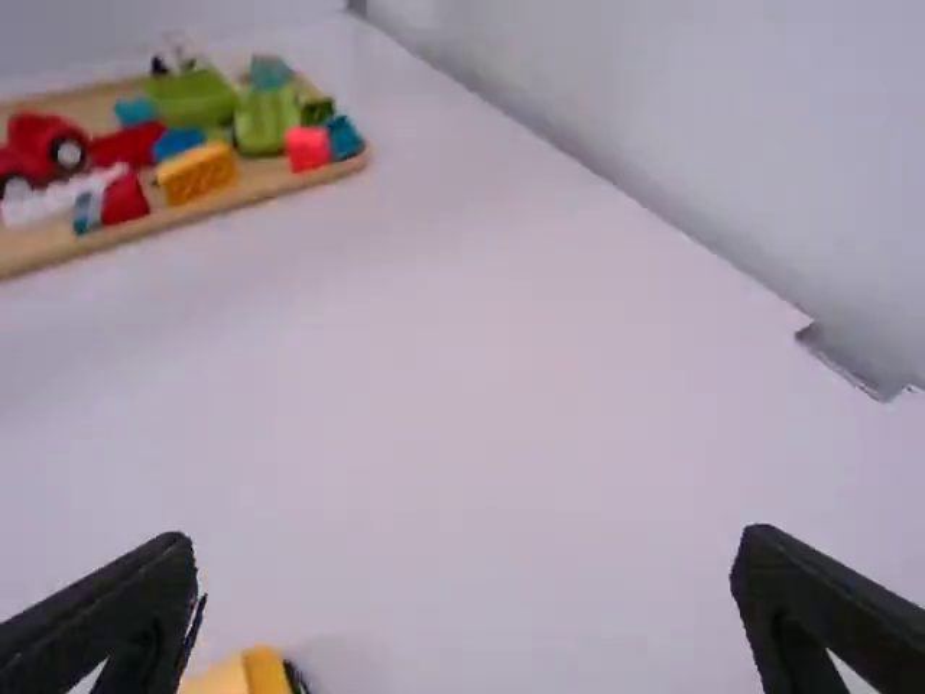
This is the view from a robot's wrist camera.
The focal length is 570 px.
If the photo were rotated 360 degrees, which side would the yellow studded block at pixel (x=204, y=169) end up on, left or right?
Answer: left
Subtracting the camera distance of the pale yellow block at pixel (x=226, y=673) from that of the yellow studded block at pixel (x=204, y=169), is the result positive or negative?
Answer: positive
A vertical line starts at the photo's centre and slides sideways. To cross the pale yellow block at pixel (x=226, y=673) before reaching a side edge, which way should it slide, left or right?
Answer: left
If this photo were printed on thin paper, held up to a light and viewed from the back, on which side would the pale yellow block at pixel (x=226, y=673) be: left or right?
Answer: right
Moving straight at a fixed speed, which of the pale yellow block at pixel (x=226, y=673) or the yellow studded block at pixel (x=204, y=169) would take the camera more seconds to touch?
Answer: the yellow studded block
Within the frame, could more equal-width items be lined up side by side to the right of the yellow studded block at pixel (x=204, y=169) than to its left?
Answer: yes
